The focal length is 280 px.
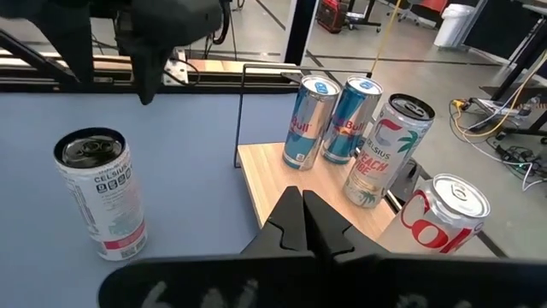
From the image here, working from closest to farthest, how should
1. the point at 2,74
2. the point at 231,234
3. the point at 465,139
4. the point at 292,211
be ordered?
1. the point at 292,211
2. the point at 231,234
3. the point at 2,74
4. the point at 465,139

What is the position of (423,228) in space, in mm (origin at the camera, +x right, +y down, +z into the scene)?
(144, 72, 272)

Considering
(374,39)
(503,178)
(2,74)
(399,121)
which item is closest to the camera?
(399,121)

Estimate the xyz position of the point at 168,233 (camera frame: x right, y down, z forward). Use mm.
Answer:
(-143, 102, 366)

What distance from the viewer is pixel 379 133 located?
329mm

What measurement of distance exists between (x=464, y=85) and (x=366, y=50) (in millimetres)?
1297

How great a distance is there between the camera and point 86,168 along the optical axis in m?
0.225

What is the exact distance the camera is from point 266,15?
4024 millimetres

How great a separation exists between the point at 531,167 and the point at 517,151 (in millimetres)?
201

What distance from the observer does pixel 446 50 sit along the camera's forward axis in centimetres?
442.8

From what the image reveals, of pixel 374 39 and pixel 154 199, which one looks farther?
pixel 374 39

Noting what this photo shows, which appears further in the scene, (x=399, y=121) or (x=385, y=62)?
(x=385, y=62)

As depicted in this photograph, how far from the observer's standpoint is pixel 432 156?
2.132 metres

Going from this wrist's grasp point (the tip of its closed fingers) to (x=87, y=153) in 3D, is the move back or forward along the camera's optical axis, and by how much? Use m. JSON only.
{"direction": "forward", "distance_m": 0.125}

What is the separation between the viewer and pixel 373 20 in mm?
4555

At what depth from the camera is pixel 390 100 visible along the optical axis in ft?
1.039

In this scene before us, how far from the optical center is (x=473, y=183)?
6.474 feet

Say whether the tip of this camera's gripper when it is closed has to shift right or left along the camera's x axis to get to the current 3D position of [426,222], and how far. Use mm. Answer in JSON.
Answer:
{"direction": "right", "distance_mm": 134}

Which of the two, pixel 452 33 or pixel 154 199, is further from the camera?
pixel 452 33

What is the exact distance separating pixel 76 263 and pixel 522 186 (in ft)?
8.872

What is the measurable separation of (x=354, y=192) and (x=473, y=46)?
533.1cm

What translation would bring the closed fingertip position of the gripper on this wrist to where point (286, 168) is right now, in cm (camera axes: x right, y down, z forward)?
(0.4, 0.1, 32.4)

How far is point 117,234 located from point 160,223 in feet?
0.290

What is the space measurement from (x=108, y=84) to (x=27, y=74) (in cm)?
14.6

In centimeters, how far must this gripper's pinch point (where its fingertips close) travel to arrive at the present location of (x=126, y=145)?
20.5

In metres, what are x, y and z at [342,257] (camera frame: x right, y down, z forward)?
(0.014, 0.022, 0.061)

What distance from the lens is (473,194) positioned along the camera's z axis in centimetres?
27.1
